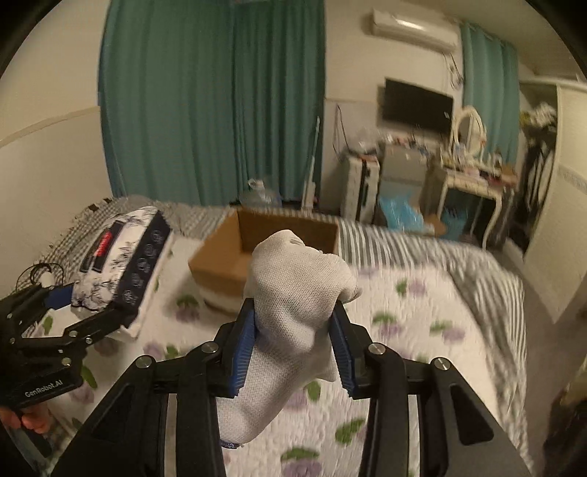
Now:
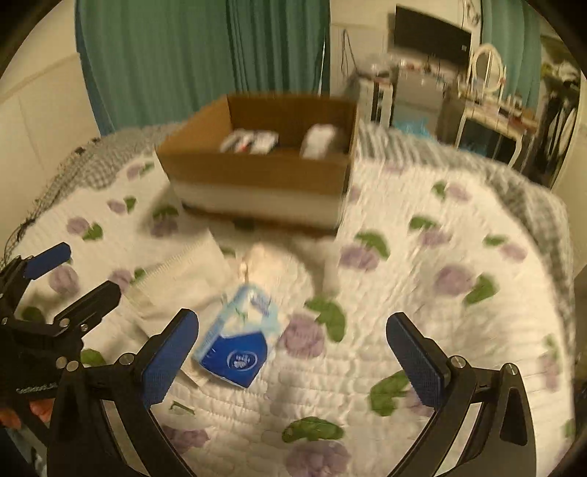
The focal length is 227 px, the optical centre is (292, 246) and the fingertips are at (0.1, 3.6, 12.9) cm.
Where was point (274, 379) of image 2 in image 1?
[275, 424]
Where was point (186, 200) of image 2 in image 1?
[208, 300]
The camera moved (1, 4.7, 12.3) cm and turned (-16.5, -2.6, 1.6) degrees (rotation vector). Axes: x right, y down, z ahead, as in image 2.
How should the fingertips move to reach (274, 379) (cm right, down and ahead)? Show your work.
In image 1: (275, 424)
Lens distortion: too large to triangulate
Depth ≈ 16.7 cm
Right of the camera ≈ -1.6 cm
Down from the camera ≈ 11.2 cm
From the fingertips = (right, down, depth) - fingertips = (-1.6, 11.2, 16.7) - (0.1, 3.6, 12.9) = (-1.7, 7.6, 3.8) cm
Between the fingers? no
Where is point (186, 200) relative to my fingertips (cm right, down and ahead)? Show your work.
In image 1: (208, 300)
Lens distortion: too large to triangulate
Depth ≈ 27.1 cm
Right of the camera ≈ -14.0 cm
Down from the camera ≈ -6.0 cm
From the fingertips = (right, down, depth) - fingertips = (-14.0, -6.0, 27.1) - (0.1, 3.6, 12.9) = (-14.1, -9.6, 14.2) cm
Between the fingers? no
